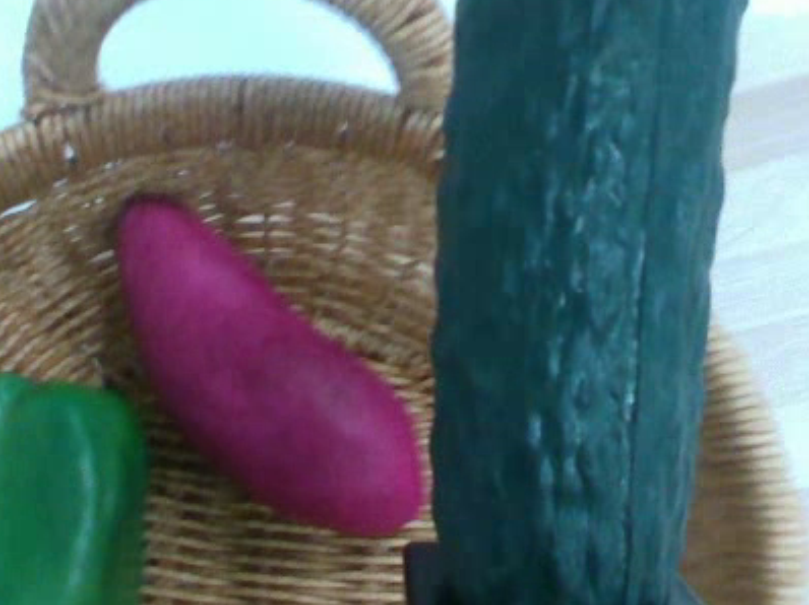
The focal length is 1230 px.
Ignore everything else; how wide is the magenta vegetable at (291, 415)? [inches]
Something like 1.7 in.
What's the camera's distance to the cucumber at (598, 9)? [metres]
It's roughly 0.132 m from the lens.
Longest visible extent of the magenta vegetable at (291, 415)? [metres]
It's about 0.105 m long.
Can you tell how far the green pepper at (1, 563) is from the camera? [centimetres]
About 29.4 cm.
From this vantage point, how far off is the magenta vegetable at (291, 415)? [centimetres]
It's about 31.3 cm away.
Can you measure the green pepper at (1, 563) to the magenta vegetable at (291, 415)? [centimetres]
My estimate is 7.9 cm.
